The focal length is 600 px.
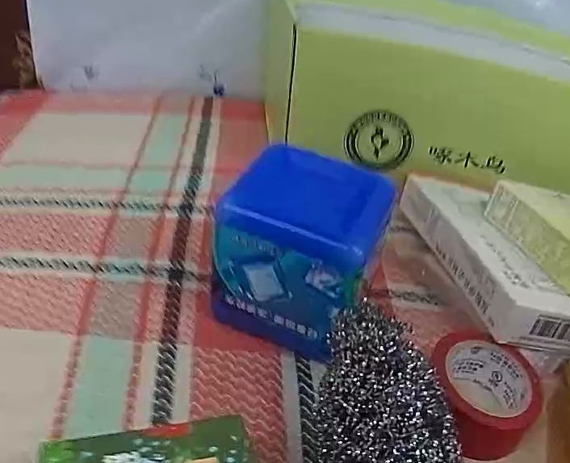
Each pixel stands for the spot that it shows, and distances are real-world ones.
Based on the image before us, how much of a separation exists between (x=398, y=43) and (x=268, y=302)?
14.5 centimetres

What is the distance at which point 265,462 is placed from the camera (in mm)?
180

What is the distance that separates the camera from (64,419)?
0.586 ft

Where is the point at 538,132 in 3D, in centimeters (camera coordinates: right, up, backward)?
(13.8, 5.9, -30.3)

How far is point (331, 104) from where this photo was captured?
29.1cm

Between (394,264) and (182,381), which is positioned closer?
(182,381)

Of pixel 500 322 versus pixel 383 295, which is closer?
pixel 500 322

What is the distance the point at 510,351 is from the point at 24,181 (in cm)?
24.8

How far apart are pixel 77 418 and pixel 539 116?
0.268m

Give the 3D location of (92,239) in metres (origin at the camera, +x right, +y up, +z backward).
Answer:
(-0.086, -0.002, -0.261)

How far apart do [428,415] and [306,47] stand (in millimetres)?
178

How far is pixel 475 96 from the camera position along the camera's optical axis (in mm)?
291

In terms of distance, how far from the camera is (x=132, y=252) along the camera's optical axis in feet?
0.841

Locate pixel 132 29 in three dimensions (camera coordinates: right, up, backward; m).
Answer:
(-0.103, 0.152, -0.416)

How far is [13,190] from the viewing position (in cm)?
28.8

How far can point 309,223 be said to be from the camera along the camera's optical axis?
7.77 inches

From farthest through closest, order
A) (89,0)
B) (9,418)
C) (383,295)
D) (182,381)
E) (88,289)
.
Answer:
(89,0) → (383,295) → (88,289) → (182,381) → (9,418)

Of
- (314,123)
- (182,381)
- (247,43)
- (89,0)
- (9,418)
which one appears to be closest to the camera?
(9,418)

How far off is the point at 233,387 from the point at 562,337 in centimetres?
13.5

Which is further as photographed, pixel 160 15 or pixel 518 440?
pixel 160 15

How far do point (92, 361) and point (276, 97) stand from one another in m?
0.206

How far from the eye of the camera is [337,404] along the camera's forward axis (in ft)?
0.554

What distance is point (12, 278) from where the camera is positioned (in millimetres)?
231
